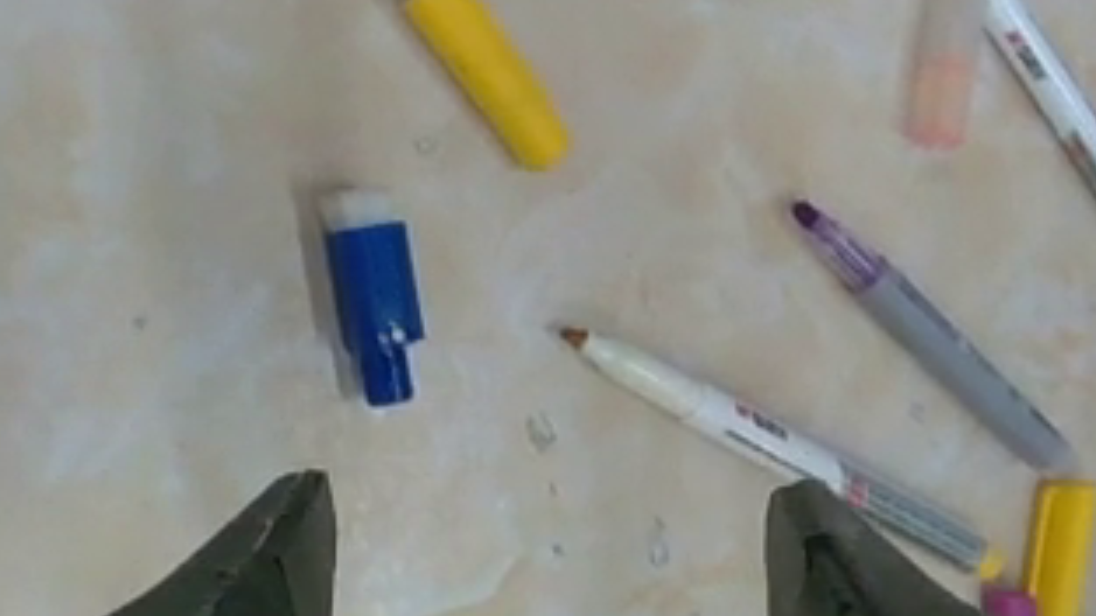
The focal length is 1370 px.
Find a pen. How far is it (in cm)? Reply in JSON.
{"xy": [1034, 61], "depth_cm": 33.4}
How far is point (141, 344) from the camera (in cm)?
23.8
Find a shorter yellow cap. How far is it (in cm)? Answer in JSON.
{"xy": [1066, 516], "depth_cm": 34.4}
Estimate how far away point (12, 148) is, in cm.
22.7
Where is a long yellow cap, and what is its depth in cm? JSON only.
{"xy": [449, 15], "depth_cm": 25.5}
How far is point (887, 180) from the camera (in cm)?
32.3
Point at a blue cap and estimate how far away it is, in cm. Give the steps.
Pixel: (372, 271)
Edges: (358, 191), (395, 402)
Size in the image = √((395 - 358)² + (402 - 191)²) = 214 px
Real size ≈ 4.0 cm
Distance = focal length × real size / size in the image = 1370 × 4.0 / 214 = 25.6 cm
